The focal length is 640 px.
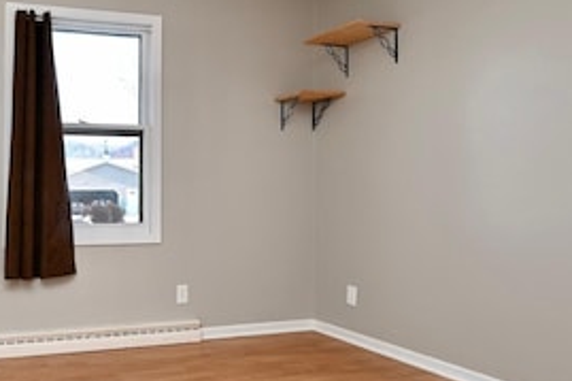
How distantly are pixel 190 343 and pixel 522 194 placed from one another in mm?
2156

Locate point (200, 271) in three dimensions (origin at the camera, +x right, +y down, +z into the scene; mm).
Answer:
(-592, 556, 4277)

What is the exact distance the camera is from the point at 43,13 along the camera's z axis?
3785 millimetres

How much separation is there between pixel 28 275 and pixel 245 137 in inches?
68.9

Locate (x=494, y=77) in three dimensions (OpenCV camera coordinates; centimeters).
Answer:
(99, -54, 341)

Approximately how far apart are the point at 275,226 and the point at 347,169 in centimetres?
64

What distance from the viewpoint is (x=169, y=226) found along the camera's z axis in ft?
13.7

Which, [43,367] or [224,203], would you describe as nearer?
[43,367]

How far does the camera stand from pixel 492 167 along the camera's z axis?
11.2 ft

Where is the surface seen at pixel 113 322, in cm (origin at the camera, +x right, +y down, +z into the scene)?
(-112, 86, 397)

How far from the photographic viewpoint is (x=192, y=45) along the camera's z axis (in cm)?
431

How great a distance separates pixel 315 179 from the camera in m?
4.71

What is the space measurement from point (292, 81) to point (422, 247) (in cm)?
158

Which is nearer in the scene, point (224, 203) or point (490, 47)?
point (490, 47)

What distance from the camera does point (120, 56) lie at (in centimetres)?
415

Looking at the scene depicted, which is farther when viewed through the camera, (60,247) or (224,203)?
(224,203)

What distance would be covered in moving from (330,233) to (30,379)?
2.27 meters

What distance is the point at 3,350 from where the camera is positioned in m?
3.53

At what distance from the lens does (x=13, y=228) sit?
11.7 ft

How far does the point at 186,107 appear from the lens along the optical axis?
4268mm

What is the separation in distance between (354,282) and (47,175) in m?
2.10
